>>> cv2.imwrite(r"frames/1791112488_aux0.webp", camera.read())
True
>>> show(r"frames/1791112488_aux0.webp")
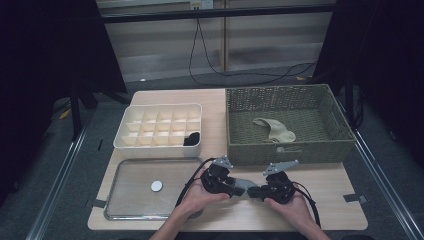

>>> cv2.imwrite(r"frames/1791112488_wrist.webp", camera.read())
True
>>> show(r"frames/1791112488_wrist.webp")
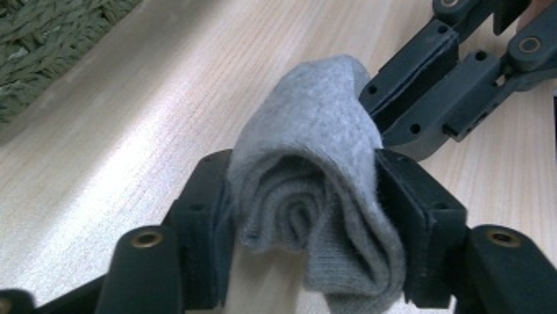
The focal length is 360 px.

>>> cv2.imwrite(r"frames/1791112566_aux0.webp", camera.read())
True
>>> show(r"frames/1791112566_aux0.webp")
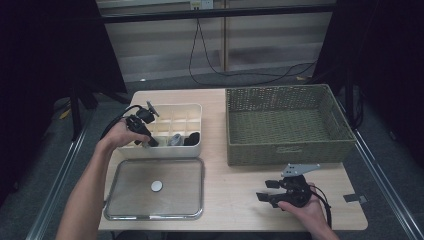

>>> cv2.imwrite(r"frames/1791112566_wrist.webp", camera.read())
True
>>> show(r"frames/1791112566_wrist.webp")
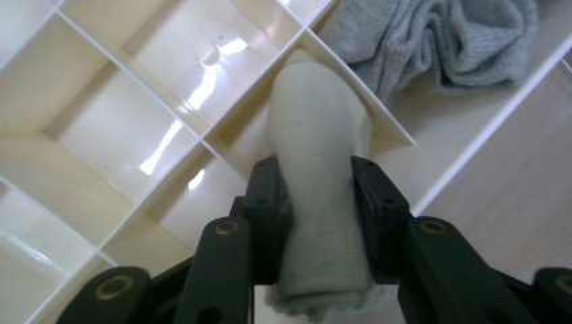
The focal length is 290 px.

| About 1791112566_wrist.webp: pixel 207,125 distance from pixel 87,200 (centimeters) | 6 |
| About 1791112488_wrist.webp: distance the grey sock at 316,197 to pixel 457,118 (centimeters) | 6 |
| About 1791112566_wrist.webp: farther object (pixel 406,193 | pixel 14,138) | pixel 14,138 |
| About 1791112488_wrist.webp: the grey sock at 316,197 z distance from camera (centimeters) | 8 |
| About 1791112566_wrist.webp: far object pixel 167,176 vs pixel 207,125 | pixel 207,125 |
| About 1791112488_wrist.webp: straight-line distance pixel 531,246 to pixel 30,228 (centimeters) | 11 |
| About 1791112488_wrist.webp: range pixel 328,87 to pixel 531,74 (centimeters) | 6 |
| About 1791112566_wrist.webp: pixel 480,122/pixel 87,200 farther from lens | pixel 87,200 |
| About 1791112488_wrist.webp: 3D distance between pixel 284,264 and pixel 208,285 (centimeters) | 5 |
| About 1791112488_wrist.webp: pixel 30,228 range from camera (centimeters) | 9 |
